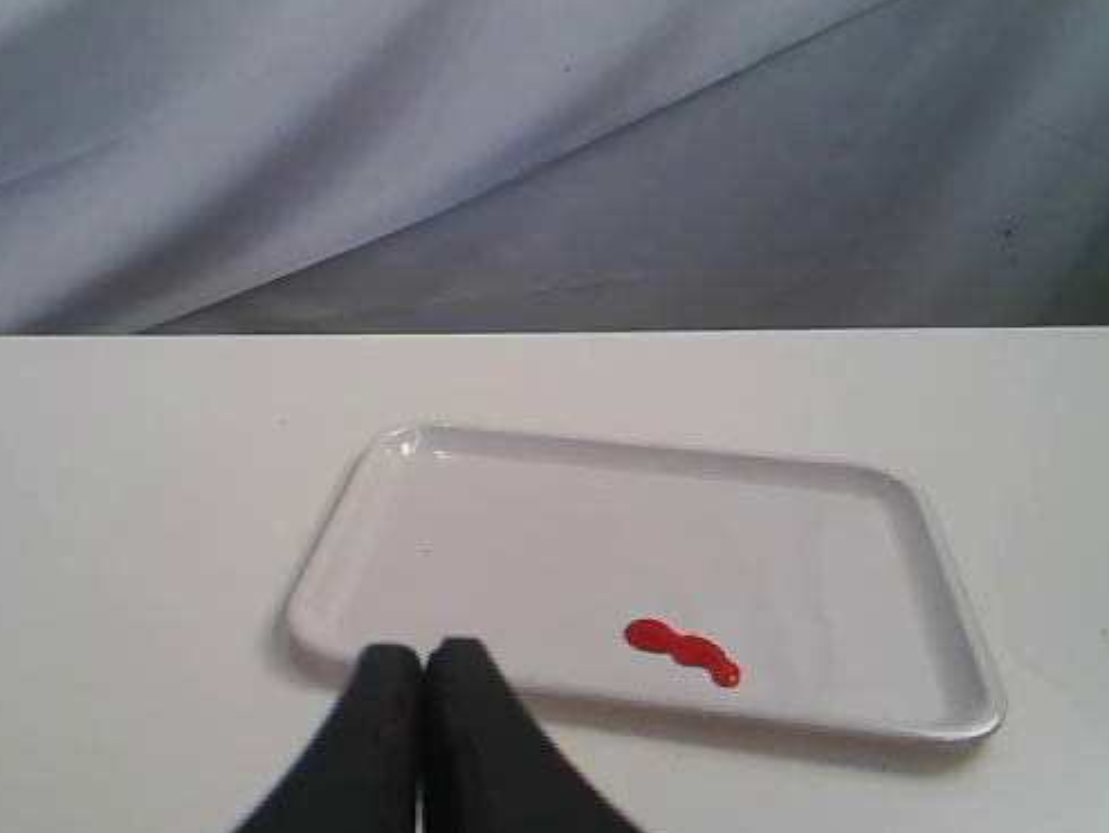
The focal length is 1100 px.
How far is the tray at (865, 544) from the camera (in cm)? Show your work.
Actual span ≈ 26.7 cm
Edge pixels: (324, 526), (971, 618)
Apparent span = √((971 - 324)² + (618 - 526)²) = 654 px
Depth = focal length · actual span / apparent span = 1100 · 26.7 / 654 = 44.9 cm
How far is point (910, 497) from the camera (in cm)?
51.4
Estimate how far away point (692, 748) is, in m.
0.386
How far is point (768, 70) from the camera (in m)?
1.088
